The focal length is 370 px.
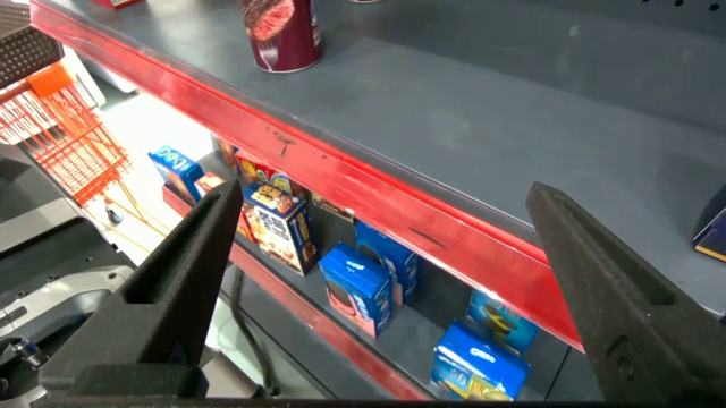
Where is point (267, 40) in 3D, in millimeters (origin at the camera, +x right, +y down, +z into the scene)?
(-83, -146, 326)

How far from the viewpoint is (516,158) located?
243 mm

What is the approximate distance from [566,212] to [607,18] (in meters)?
0.376

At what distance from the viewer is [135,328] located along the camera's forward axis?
69 mm

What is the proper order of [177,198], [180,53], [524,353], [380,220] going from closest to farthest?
1. [380,220]
2. [180,53]
3. [524,353]
4. [177,198]

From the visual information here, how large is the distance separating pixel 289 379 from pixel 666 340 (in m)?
0.934

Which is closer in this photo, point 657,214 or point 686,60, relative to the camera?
point 657,214

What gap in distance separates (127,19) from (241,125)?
0.300 metres

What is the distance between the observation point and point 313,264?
0.705 metres

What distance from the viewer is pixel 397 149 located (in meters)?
0.262

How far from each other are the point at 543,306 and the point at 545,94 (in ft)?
0.567

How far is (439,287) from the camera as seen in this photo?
25.03 inches

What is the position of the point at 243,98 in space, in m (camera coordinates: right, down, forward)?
(-0.106, -0.096, 0.333)

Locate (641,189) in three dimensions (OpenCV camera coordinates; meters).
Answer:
(0.165, -0.009, 0.215)

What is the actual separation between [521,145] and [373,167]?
0.102 m

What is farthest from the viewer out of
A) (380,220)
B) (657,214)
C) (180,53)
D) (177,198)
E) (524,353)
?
(177,198)

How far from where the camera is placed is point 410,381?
55.6 cm

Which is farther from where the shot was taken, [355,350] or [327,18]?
[355,350]

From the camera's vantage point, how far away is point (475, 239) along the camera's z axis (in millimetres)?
218

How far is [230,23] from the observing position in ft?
1.452

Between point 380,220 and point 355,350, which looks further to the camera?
point 355,350

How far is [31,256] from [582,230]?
0.522 m

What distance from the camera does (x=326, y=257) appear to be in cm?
52.0
